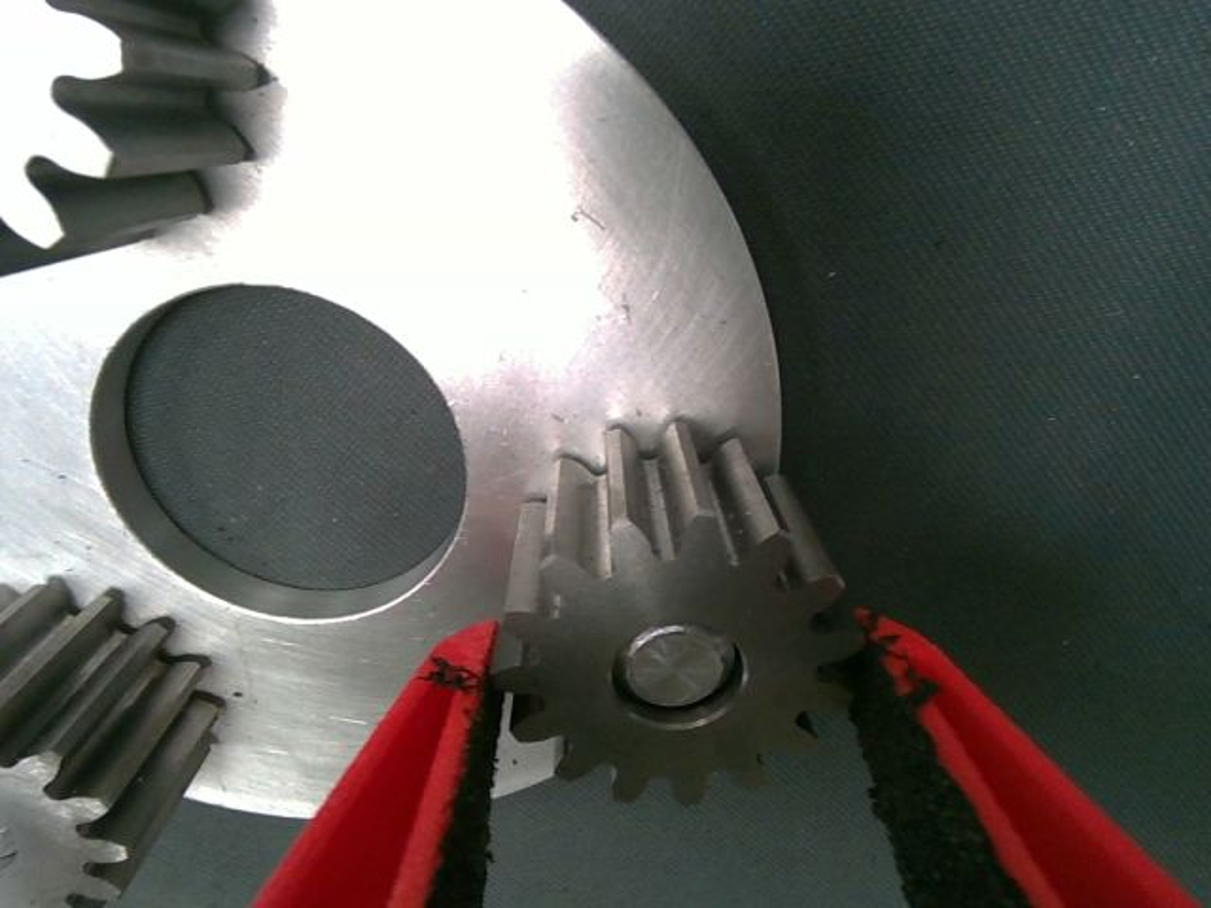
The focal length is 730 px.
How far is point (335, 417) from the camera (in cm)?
10.6
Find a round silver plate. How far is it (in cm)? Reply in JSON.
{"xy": [473, 178], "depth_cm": 8.5}
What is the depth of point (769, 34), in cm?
8.9
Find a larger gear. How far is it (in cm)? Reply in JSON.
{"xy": [106, 719], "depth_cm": 10.1}
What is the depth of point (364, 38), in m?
0.078
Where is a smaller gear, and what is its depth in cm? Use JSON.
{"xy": [678, 625], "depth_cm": 8.0}
